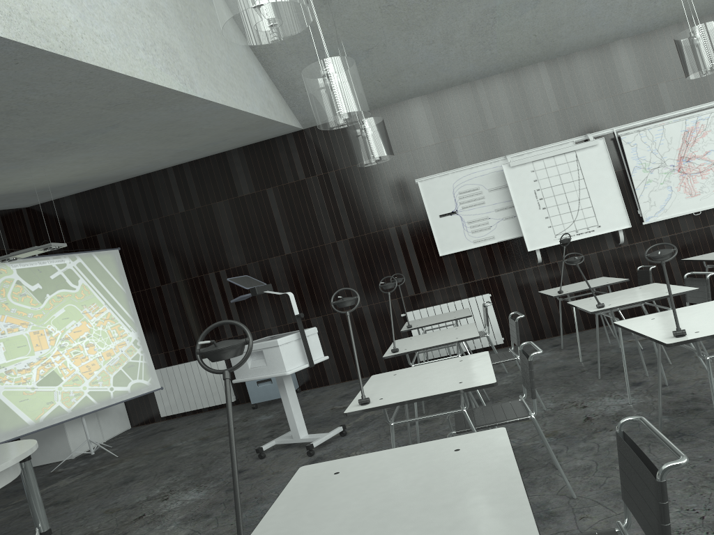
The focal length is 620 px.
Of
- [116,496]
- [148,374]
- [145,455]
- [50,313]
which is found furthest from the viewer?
[148,374]

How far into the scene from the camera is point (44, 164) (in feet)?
17.4

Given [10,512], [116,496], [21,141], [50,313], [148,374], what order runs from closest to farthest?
[21,141]
[116,496]
[10,512]
[50,313]
[148,374]

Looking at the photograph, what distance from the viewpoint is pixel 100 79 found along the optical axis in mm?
3170

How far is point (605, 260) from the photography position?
7.36 meters

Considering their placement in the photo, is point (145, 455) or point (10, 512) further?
point (145, 455)

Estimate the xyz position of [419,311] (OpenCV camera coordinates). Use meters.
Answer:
(0.77, 0.54, 7.65)

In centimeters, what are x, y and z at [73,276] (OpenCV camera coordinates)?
(-322, 11, 702)

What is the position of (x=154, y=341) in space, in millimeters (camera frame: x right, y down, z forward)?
(-2706, 992, 8262)

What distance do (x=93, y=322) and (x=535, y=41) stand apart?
6.00 meters

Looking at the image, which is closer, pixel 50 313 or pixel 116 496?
pixel 116 496

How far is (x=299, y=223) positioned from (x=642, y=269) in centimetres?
420

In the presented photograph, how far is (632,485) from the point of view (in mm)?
1539

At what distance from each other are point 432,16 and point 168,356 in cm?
535

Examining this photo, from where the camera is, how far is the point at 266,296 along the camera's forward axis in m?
8.01

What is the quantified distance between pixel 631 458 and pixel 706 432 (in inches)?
85.9

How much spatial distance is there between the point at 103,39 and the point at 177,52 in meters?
1.06

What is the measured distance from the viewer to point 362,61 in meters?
6.86

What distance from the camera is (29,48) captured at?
2.47 m

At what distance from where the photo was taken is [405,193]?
772 centimetres

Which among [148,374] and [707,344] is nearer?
[707,344]

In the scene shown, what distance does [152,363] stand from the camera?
297 inches

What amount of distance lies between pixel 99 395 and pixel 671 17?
7816 millimetres
